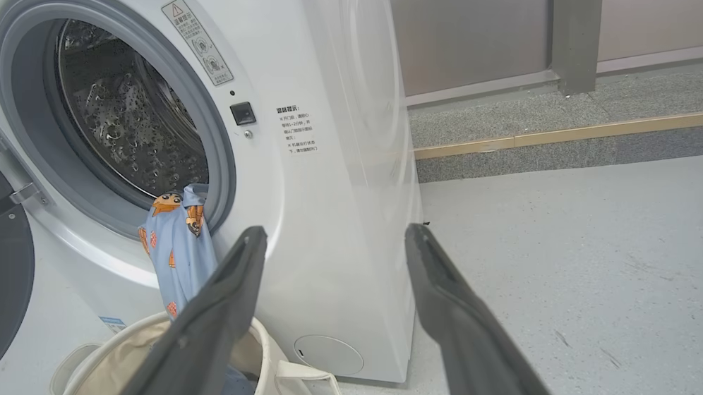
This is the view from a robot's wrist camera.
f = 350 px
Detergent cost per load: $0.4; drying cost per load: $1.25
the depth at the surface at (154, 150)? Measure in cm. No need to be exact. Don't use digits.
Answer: Fifty-four centimetres.
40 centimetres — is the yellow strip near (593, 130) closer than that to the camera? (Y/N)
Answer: N.
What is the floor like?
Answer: Light grey, with some scuff marks
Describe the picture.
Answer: A two-fingered gripper is in front of an open white front-loading washing machine, with a light-blue patterned cloth hanging from its door opening into a cream laundry basket.
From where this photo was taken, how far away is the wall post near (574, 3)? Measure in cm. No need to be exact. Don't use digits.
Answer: Ninety-three centimetres.
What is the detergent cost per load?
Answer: $0.4
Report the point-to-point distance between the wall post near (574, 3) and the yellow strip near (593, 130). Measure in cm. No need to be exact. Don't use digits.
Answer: Thirty-six centimetres.
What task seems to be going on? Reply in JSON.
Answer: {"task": "moving laundry between a washing machine and a basket"}
